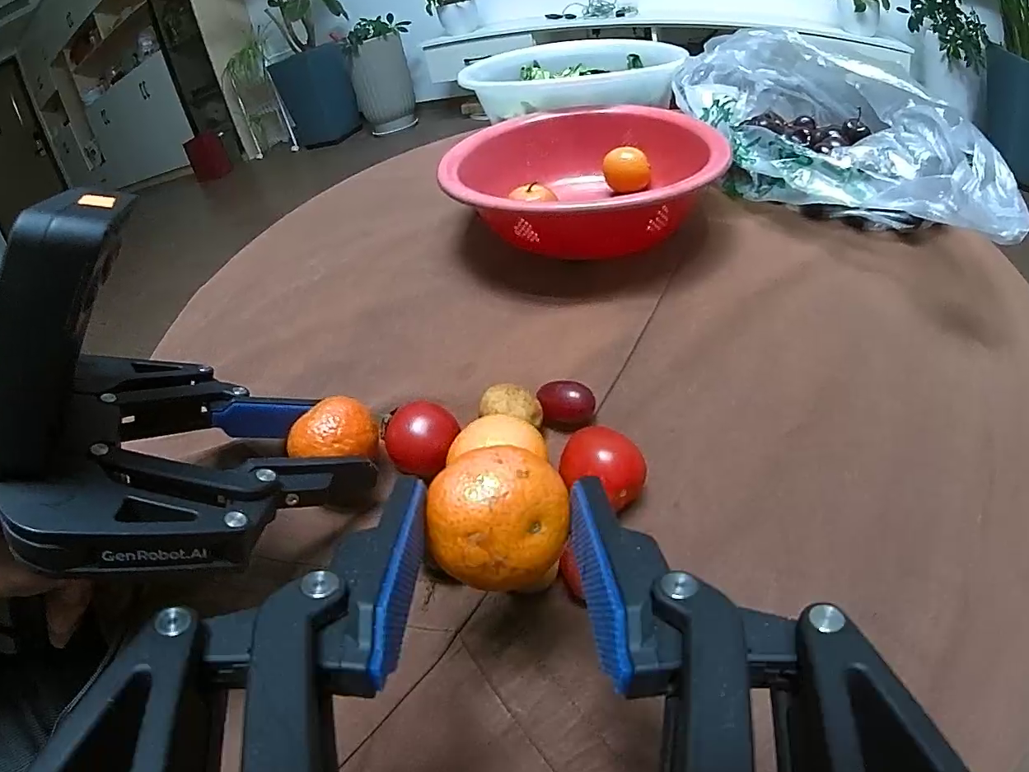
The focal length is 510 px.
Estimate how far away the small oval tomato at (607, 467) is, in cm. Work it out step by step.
Physical span ~ 3.2 cm
Edge pixels: (565, 445), (642, 485)
Span in pixels = sqrt((642 - 565)**2 + (485 - 445)**2) = 87 px
Distance from the camera = focal length * physical span / span in pixels = 510 * 3.2 / 87 = 18.8 cm
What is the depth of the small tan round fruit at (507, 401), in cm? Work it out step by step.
Physical span ~ 2.6 cm
Edge pixels: (481, 396), (542, 409)
Span in pixels = sqrt((542 - 481)**2 + (409 - 396)**2) = 62 px
Distance from the camera = focal length * physical span / span in pixels = 510 * 2.6 / 62 = 21.4 cm
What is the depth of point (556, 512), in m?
0.11
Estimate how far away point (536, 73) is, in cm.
51.5
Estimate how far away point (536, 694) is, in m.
0.14
